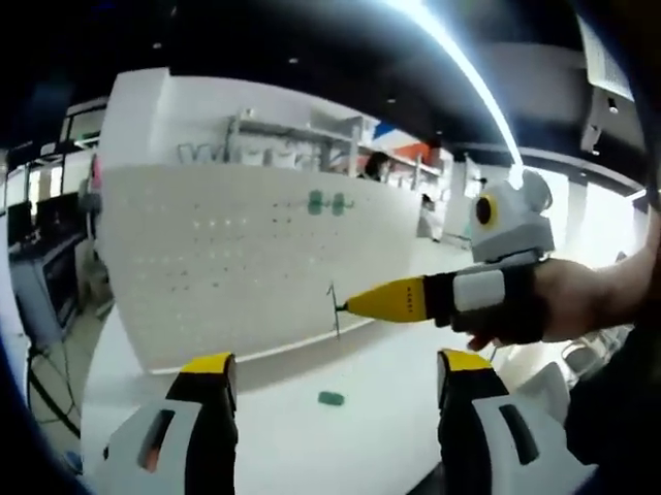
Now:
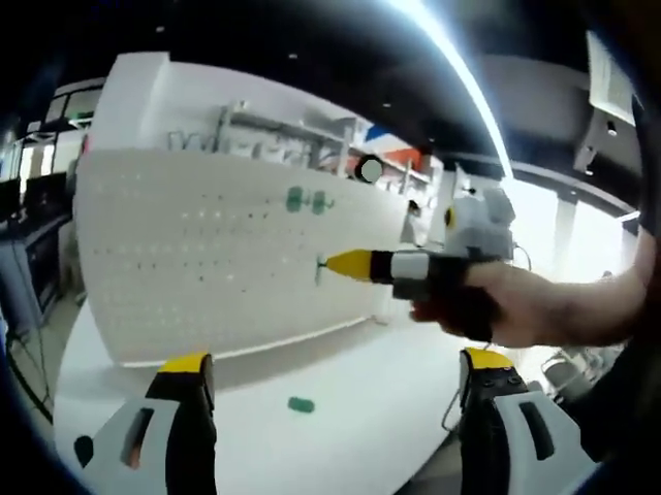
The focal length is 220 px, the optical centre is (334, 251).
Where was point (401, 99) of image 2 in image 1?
[405, 94]
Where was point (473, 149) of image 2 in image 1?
[481, 138]
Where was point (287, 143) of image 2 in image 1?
[297, 147]
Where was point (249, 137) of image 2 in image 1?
[259, 144]
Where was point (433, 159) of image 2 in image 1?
[442, 151]
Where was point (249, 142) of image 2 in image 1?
[259, 149]
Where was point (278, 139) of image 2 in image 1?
[287, 144]
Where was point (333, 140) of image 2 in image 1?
[341, 141]
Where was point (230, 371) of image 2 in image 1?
[260, 371]
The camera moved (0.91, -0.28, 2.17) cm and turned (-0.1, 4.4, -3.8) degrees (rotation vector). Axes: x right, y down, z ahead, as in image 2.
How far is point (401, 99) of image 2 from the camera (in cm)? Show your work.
In image 1: (405, 94)
Lens distortion: too large to triangulate
Estimated depth ≈ 254.4 cm
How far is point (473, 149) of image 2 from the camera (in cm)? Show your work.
In image 1: (481, 138)
Lens distortion: too large to triangulate
Estimated depth ≈ 350.4 cm
